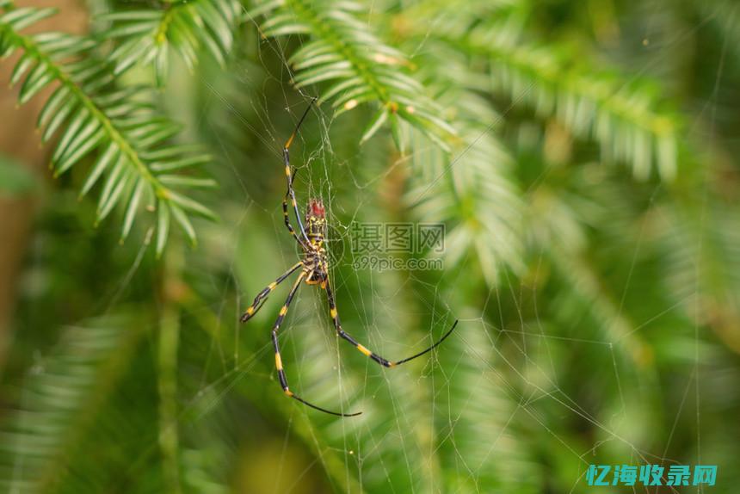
the spider range from camera = 8.0 in
camera-to-surface at x=406, y=365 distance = 6.6 in
the surface at x=380, y=72 → the spider at x=312, y=276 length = 2.8 in
lens-to-surface at x=249, y=146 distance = 7.6 in
depth of the surface at x=300, y=175 = 7.3 in
the surface at x=380, y=72 observed depth = 5.7 in
the surface at x=300, y=175 to the surface at x=406, y=365 straight line = 1.9 in
